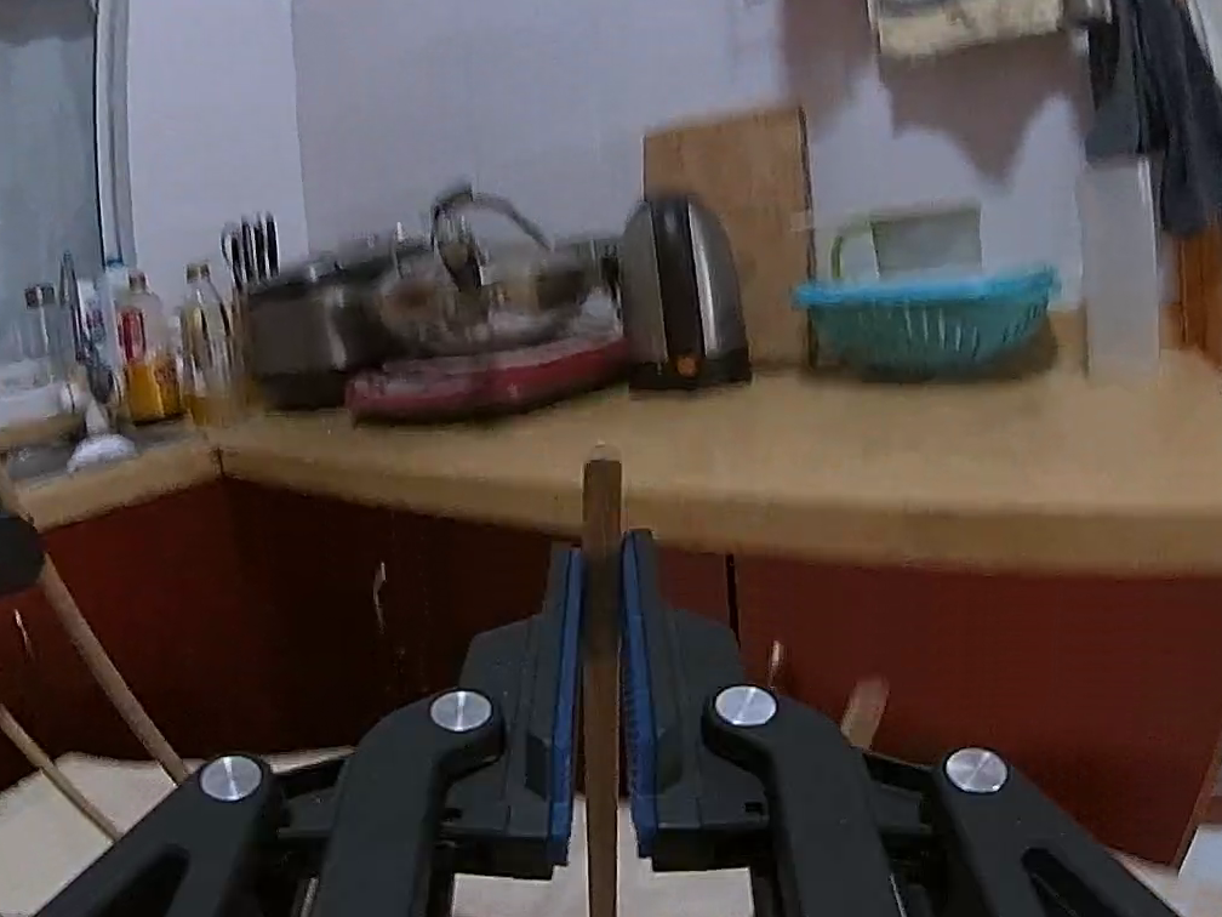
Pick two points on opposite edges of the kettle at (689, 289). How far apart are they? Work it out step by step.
Actual size: about 13.4 cm
Edges: (621, 298), (738, 284)
Size in pixels = sqrt((738 - 621)^2 + (298 - 284)^2) = 118 px
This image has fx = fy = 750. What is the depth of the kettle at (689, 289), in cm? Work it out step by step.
Distance = focal length * actual size / size in pixels = 750 * 13.4 / 118 = 85.2 cm
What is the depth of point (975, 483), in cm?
41.1
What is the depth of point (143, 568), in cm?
79.2
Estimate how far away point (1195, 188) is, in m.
0.596
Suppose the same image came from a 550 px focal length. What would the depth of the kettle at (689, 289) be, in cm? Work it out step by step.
Distance = focal length * actual size / size in pixels = 550 * 13.4 / 118 = 62.5 cm
